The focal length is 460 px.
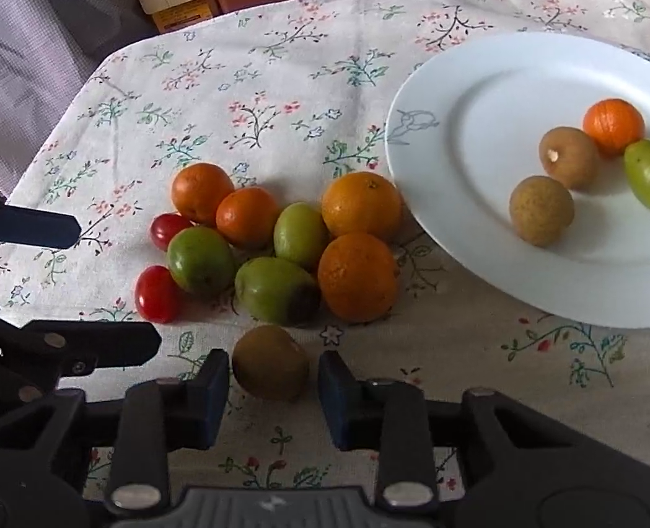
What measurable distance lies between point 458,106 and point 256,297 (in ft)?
0.50

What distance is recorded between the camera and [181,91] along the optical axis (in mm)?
323

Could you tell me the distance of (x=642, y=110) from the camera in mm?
212

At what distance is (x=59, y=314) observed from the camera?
0.22 metres

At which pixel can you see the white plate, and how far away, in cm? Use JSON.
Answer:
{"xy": [464, 134], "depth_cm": 22.5}

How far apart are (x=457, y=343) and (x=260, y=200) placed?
10.5 cm

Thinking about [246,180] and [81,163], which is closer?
[246,180]

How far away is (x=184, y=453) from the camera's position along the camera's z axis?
0.529 feet

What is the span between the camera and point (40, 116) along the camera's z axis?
51.1 cm

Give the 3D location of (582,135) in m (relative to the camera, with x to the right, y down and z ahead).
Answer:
(0.118, -0.056, 0.179)

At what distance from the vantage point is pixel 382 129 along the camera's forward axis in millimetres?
248

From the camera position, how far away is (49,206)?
0.28 meters

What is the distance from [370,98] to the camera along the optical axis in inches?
10.49

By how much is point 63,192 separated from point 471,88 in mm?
275

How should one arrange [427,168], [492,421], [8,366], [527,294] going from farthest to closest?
[427,168], [527,294], [8,366], [492,421]

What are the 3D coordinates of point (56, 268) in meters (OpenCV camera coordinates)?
(-0.157, 0.003, 0.238)

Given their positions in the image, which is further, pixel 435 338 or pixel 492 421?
pixel 435 338

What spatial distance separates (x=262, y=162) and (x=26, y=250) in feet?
0.54
